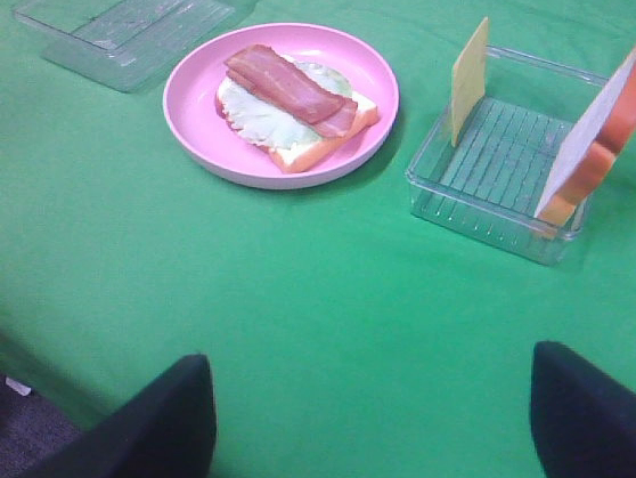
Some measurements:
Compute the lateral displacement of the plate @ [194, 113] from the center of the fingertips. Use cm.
For the plate @ [194, 113]: 14.4 cm to the left.
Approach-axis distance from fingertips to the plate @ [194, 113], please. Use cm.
Still 42.1 cm.
